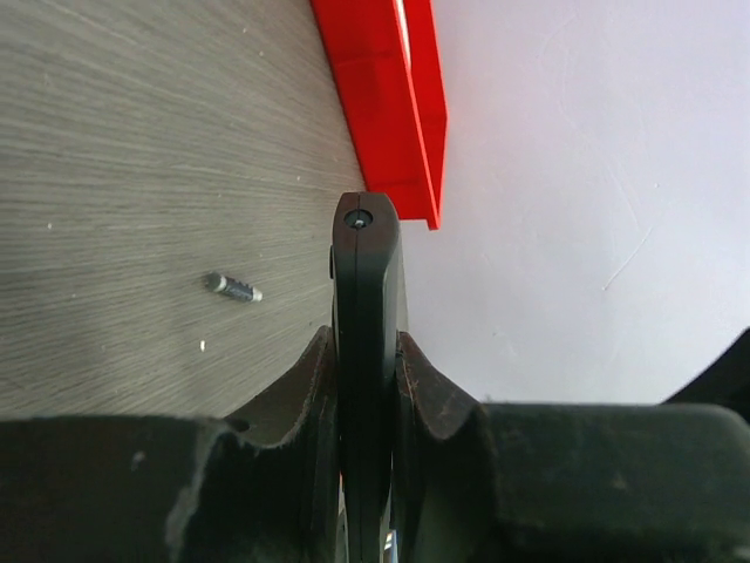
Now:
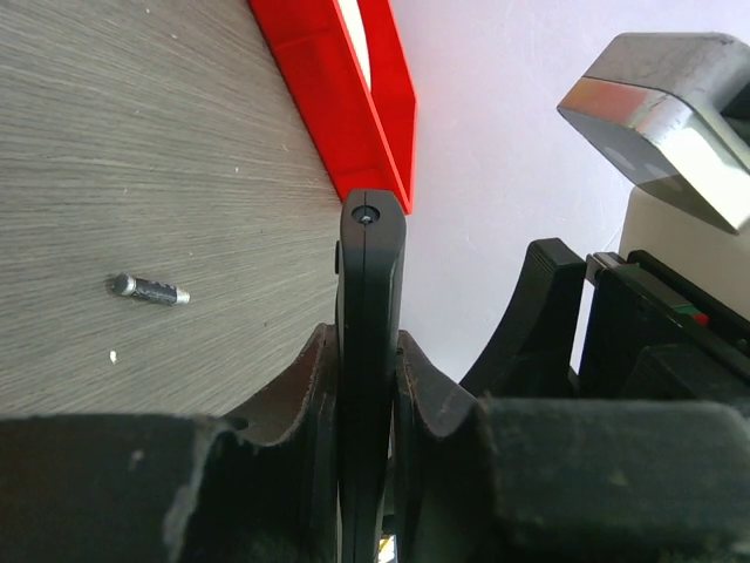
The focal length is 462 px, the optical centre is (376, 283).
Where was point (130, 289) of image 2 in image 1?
[222, 286]
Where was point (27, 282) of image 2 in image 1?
[150, 275]
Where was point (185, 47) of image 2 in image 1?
[268, 63]
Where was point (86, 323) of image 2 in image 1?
[186, 314]
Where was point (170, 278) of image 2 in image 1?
[245, 277]
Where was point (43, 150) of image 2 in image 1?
[167, 159]
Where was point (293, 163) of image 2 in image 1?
[339, 173]
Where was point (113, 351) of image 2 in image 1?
[202, 340]
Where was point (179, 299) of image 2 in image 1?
[254, 297]
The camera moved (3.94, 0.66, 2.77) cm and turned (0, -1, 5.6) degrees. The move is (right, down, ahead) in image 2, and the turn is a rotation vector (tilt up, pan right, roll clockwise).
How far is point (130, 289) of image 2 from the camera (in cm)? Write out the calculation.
In image 1: (222, 286)
Lens distortion: small
Without the rotation = (222, 286) rotated by (0, 1, -5.6) degrees = (232, 301)
Disparity in x = 232 - 130 = 102 px
Pixels from centre = 232 - 376 = -144 px
Depth = (focal length · move right - pixels from centre · move ahead) / disparity = (462 · 3.94 - (-144) · 2.77) / 102 = (1820.28 - (-398.88)) / 102 = 2219.16 / 102 = 21.8 cm
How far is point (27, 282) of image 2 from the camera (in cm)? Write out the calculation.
In image 1: (150, 275)
Lens distortion: small
Without the rotation = (150, 275) rotated by (0, 1, -5.6) degrees = (160, 297)
Disparity in x = 160 - 27 = 133 px
Pixels from centre = 160 - 376 = -216 px
Depth = (focal length · move right - pixels from centre · move ahead) / disparity = (462 · 3.94 - (-216) · 2.77) / 133 = (1820.28 - (-598.32)) / 133 = 2418.6 / 133 = 18.2 cm
